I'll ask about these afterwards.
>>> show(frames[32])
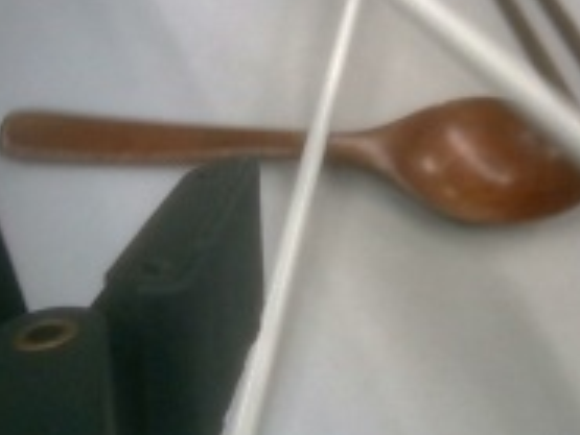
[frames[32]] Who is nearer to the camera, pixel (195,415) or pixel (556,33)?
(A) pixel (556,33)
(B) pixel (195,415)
(B) pixel (195,415)
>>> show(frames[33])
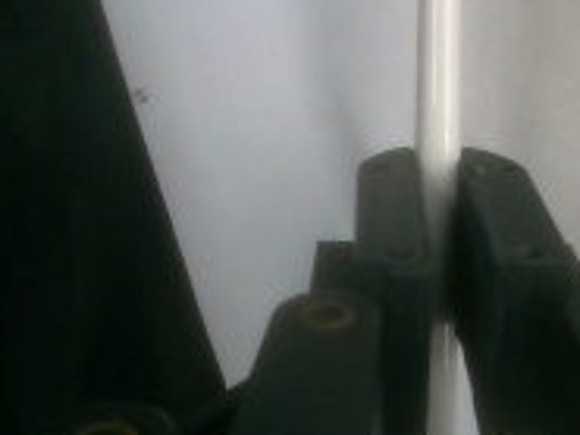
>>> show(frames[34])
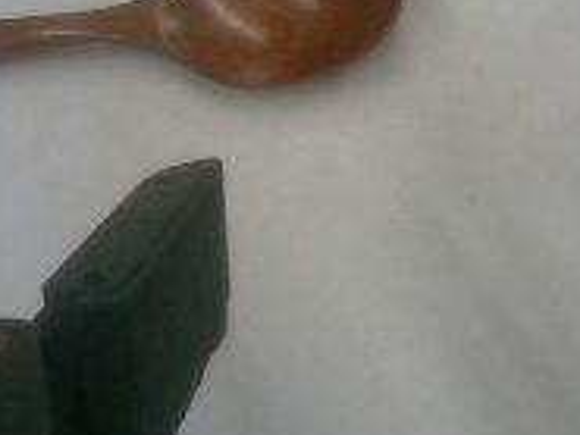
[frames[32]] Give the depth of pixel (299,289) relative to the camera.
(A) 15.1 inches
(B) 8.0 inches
(B) 8.0 inches
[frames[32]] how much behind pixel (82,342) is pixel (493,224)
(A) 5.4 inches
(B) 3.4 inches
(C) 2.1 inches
(A) 5.4 inches
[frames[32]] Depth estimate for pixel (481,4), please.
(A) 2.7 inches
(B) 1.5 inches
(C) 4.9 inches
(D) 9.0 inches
(D) 9.0 inches
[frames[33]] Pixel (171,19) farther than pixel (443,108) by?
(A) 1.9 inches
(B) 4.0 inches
(A) 1.9 inches
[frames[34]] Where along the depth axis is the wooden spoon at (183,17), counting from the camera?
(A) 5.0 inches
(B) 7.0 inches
(B) 7.0 inches
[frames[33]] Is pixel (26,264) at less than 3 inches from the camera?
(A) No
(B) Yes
(A) No
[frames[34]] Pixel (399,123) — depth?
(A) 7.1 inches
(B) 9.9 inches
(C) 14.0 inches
(A) 7.1 inches
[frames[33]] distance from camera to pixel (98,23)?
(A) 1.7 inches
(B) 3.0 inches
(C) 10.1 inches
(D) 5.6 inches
(D) 5.6 inches
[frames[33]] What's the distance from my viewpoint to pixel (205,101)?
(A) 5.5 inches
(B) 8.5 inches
(A) 5.5 inches
